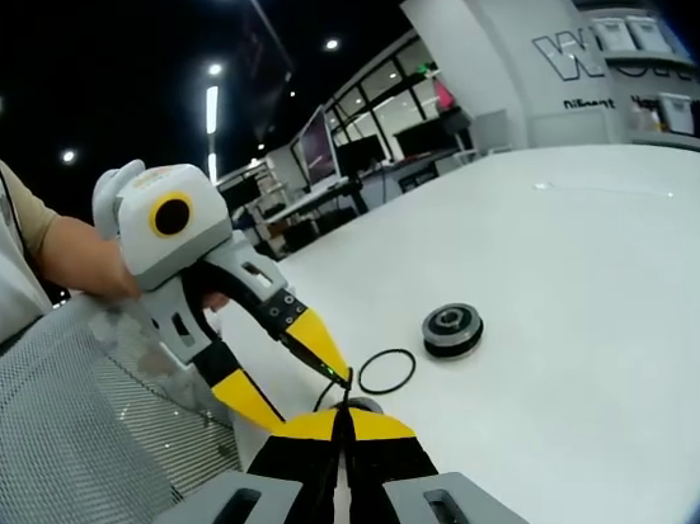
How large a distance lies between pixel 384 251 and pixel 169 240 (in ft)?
1.034

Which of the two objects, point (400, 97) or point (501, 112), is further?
point (400, 97)

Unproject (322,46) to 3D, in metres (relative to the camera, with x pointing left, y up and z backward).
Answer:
(0.316, 2.662, -2.489)

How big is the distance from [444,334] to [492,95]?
2.453m

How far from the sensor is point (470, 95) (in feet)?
6.241

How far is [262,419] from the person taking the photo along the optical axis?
111 mm

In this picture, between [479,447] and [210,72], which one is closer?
[479,447]

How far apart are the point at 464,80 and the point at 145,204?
2638mm

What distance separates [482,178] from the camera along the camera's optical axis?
623 mm

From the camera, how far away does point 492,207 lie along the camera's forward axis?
395 millimetres

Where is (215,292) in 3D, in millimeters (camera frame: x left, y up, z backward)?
(104, -23, -187)

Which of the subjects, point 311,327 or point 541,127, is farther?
point 541,127

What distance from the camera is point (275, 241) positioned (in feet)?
12.728

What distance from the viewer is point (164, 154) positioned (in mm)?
2970

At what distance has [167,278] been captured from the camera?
0.142 meters

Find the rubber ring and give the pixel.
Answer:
[386,371]

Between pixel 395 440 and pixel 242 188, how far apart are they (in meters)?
3.553

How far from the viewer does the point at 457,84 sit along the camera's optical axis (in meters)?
1.931
